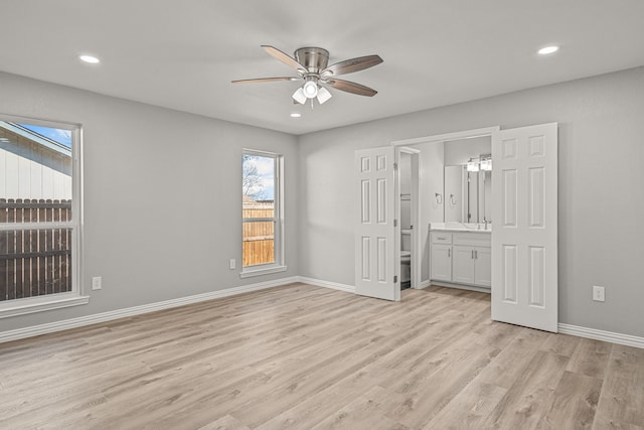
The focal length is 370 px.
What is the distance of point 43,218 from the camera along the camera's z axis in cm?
376

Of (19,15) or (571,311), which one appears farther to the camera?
(571,311)

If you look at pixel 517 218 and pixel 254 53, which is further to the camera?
pixel 517 218

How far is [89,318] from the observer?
3.90m

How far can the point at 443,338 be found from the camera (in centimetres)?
349

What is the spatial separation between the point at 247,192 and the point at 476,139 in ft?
12.4

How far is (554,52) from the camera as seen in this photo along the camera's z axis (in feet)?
9.83

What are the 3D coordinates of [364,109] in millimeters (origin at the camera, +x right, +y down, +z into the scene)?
(537, -1326, 4645)

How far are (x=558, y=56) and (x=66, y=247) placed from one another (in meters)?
5.02

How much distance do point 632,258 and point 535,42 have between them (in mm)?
2122

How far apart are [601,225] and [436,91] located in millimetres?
2053

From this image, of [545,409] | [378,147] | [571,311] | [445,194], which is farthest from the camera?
[445,194]

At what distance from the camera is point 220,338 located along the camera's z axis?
137 inches

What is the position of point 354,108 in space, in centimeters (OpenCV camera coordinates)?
(41, -132, 459)

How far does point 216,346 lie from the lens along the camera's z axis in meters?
3.29

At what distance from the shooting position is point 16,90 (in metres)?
3.46

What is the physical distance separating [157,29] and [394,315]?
141 inches

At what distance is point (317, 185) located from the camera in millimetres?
5969

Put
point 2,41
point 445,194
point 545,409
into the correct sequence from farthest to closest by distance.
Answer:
point 445,194 → point 2,41 → point 545,409

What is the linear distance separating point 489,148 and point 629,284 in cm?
307

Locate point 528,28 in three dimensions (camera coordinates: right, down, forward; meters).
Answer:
(1.45, -1.31, 2.60)

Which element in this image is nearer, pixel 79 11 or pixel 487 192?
pixel 79 11

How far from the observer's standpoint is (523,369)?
2.83 meters
